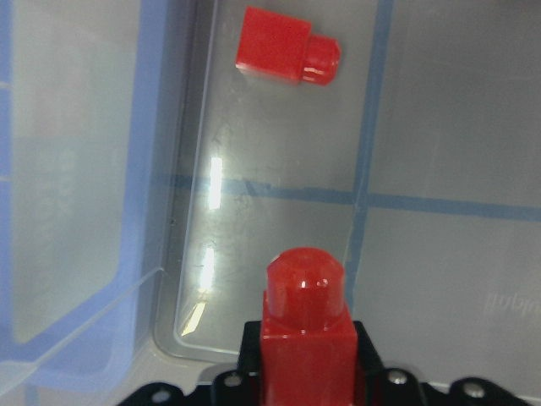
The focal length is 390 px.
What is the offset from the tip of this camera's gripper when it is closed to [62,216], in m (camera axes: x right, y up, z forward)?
(-0.105, 0.052, 0.011)

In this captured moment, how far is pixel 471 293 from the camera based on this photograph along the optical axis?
0.945 ft

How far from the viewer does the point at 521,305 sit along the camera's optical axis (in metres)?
0.289

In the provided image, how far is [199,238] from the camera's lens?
283mm

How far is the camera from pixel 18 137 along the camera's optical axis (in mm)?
139

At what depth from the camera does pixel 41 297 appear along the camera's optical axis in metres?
0.167

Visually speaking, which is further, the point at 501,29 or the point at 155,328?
the point at 155,328

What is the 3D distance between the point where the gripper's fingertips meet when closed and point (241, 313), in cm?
14.0

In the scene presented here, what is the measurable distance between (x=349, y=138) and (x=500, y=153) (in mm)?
105

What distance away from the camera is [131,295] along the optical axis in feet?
0.839

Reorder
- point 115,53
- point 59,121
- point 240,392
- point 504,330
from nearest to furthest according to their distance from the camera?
point 240,392, point 59,121, point 115,53, point 504,330

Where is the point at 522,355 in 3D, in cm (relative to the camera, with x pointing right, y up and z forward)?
(18.9, -11.7, 29.6)

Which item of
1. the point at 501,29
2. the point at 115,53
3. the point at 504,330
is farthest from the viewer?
the point at 504,330

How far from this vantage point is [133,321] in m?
0.269

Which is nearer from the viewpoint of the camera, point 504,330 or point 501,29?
point 501,29

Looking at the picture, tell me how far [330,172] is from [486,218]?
0.380ft

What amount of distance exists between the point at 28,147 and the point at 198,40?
0.487ft

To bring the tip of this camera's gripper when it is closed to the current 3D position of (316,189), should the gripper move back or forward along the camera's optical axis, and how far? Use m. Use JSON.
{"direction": "forward", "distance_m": 0.115}

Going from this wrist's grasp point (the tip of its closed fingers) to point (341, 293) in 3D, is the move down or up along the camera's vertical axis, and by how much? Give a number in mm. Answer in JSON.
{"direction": "up", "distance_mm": 26}

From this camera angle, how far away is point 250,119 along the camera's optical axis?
0.267m

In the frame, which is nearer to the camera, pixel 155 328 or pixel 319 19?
pixel 319 19

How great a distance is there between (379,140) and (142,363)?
0.238 meters

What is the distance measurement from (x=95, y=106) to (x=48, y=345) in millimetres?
112

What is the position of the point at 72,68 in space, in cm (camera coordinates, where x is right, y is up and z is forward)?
(-8.3, 5.5, 16.1)

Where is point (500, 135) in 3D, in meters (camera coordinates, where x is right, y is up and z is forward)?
(0.155, 0.045, 0.267)

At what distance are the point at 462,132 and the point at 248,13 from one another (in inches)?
6.34

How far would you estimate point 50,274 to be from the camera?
17.0cm
